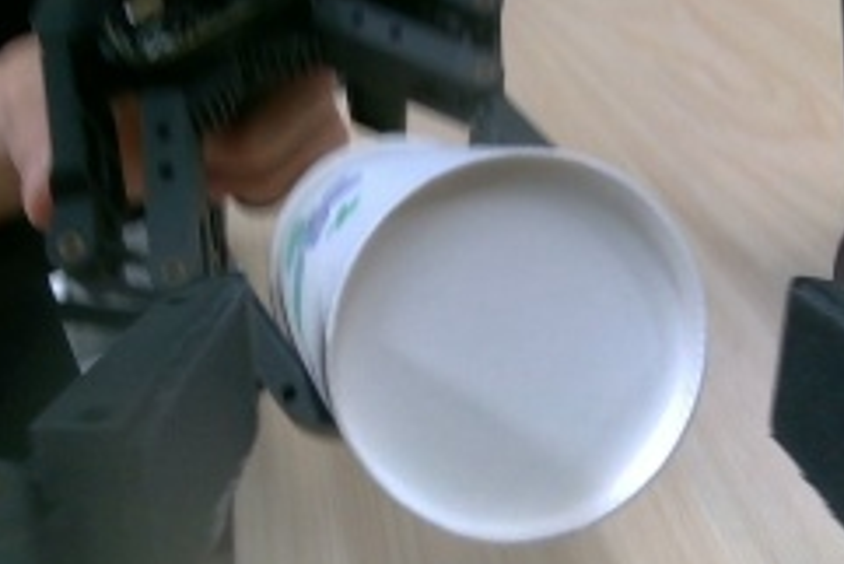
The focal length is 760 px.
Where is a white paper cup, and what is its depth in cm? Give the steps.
Location: (492, 303)
Endpoints: (488, 148), (488, 541)
Span in pixels = 541 − 148 = 393 px
True span ≈ 5.2 cm
Distance = focal length × true span ÷ span in pixels = 760 × 5.2 ÷ 393 = 10.1 cm
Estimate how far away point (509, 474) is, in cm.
10.3
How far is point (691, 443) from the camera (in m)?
0.223
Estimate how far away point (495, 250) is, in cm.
10.2
